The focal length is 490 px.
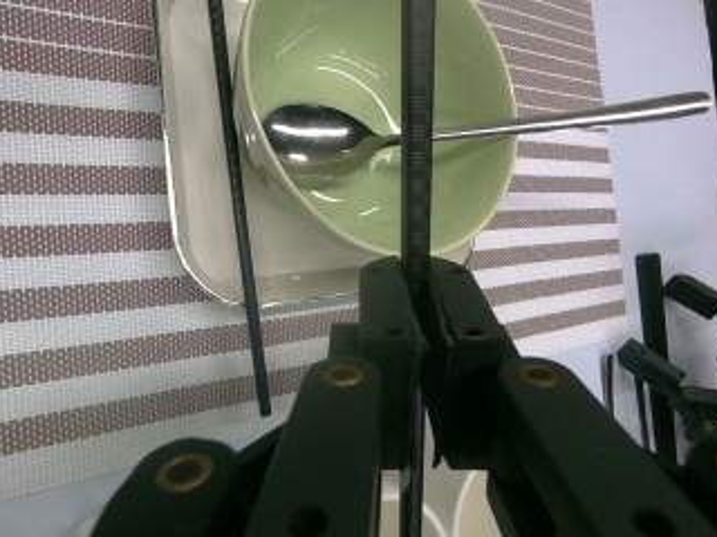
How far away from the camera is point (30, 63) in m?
0.18

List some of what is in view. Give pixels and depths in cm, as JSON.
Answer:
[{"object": "thin black chopstick", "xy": [420, 115], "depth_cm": 9.0}, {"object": "small square plate", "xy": [193, 224], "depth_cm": 20.2}, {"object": "green bowl", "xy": [382, 68], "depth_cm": 22.9}, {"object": "metal spoon", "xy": [317, 126], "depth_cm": 20.1}]

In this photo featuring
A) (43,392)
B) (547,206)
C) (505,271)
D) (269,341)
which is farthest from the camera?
(547,206)

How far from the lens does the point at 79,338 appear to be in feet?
0.59

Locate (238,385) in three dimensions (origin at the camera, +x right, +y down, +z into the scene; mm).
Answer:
(-51, 50, 209)

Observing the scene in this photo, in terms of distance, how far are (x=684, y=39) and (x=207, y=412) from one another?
0.50 meters

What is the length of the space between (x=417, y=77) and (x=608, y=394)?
323mm

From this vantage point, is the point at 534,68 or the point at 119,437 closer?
the point at 119,437

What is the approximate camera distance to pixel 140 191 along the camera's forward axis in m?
0.19

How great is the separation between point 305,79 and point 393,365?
0.18 m

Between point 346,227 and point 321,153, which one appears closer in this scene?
point 321,153

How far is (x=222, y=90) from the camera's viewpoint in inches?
7.49

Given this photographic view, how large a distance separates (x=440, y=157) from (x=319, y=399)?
0.621ft

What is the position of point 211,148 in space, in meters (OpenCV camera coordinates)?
(-0.062, -0.051, 0.207)

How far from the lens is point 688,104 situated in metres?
0.19

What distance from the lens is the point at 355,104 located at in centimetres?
23.2

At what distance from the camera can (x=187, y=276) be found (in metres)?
0.20

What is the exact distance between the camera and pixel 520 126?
0.20m
